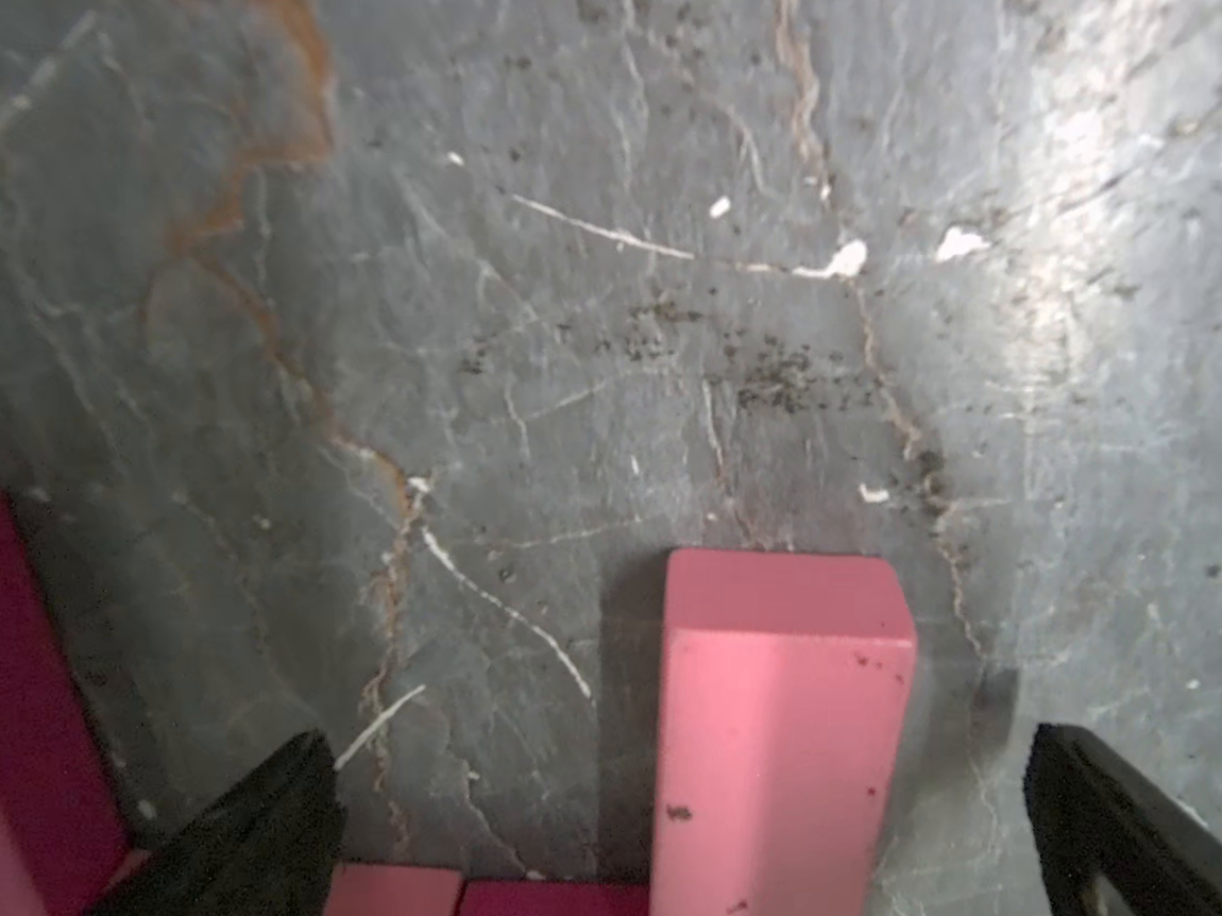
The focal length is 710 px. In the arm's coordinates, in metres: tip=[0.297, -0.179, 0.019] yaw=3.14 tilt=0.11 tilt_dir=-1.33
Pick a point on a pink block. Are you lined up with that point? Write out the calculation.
Pink block: at (774, 766)
Where the gripper would land: (690, 783)
Offset right in the image ≈ 0.011 m
Offset up in the image ≈ 0.009 m
Image right, in the arm's axes = (cos(yaw), sin(yaw)) = (cos(3.14), sin(3.14)) = (-1.000, 0.002)
Image up, in the arm's axes = (-sin(yaw), cos(yaw)) = (-0.002, -1.000)
Move = offset right * image right + offset up * image up = 0.011 * (-1.000, 0.002) + 0.009 * (-0.002, -1.000) = (-0.011, -0.009) m
Goal = tip + move = (0.297, -0.179) + (-0.011, -0.009) = (0.286, -0.188) m
Length of the move = sqrt((-0.011)^2 + (-0.009)^2) = 0.014 m
Lined up (within 0.02 m)? 0.014 < 0.02, so yes
